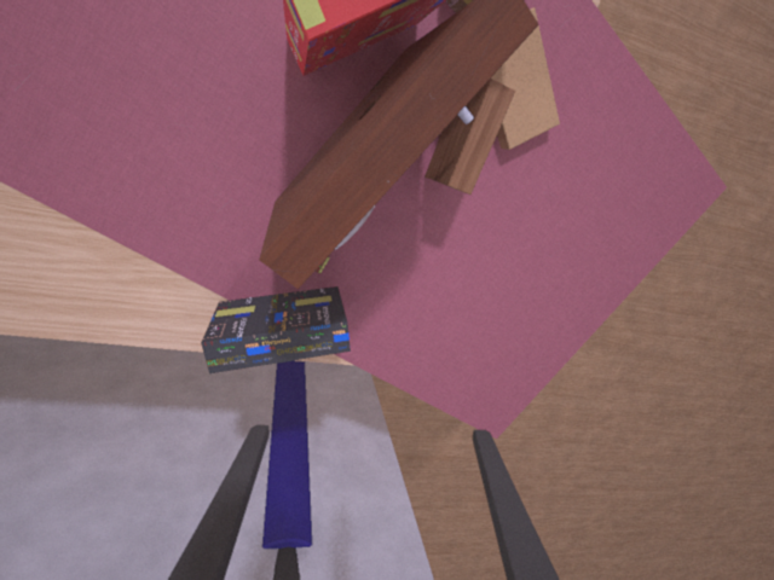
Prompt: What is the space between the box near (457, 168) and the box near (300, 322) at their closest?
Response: 14.2 centimetres.

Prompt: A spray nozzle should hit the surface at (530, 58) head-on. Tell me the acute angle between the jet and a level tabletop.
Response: 90 deg.

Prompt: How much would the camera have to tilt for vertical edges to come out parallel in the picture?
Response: 64 deg.

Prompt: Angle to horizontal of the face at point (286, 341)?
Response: 0 deg.

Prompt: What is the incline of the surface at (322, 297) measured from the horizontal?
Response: 90 deg.

